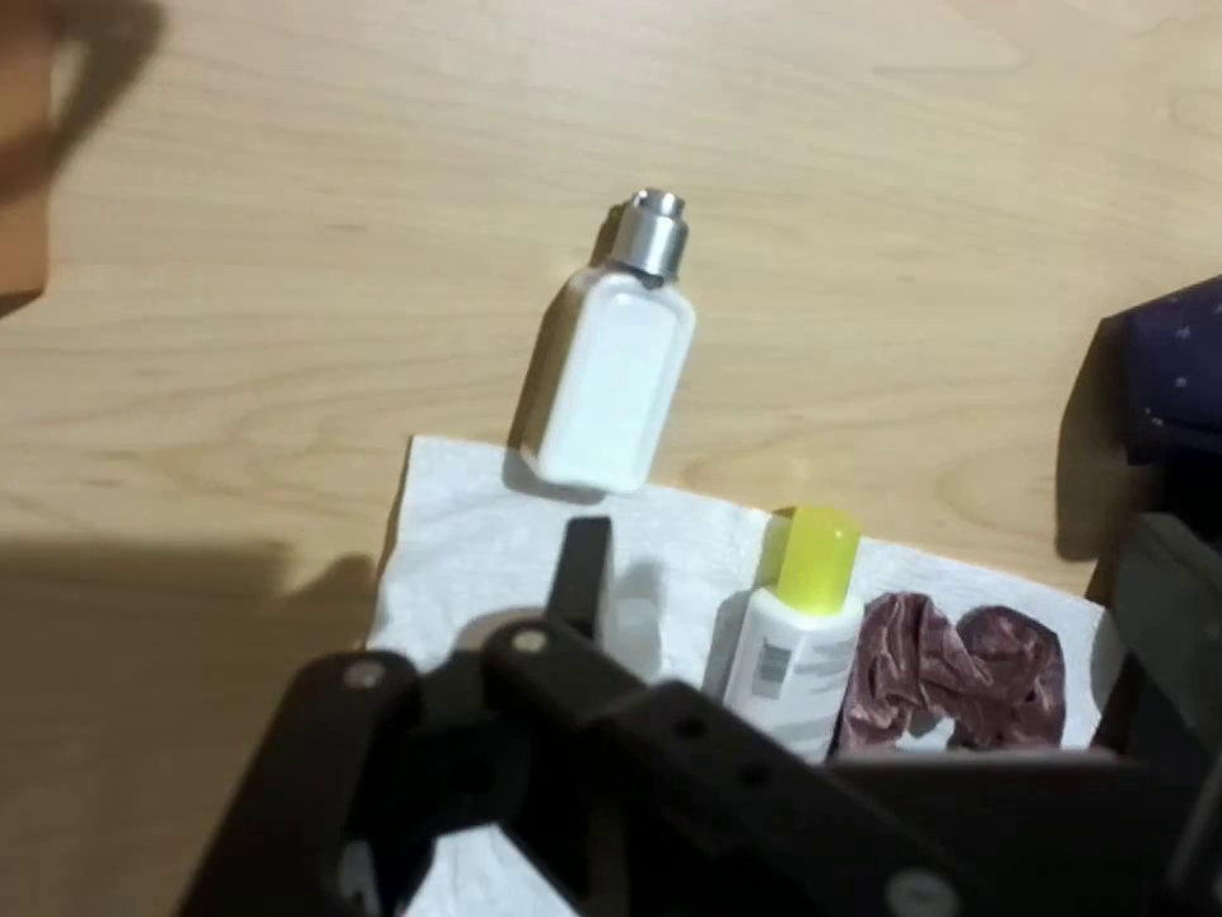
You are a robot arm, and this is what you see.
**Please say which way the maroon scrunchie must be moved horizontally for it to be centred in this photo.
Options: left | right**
left

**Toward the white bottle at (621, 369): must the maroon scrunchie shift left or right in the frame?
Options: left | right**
left

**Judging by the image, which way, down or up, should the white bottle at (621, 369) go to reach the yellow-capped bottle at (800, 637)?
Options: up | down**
down

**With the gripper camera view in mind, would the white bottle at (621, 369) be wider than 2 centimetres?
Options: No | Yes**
Yes

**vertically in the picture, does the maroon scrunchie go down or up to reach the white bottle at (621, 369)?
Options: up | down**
up

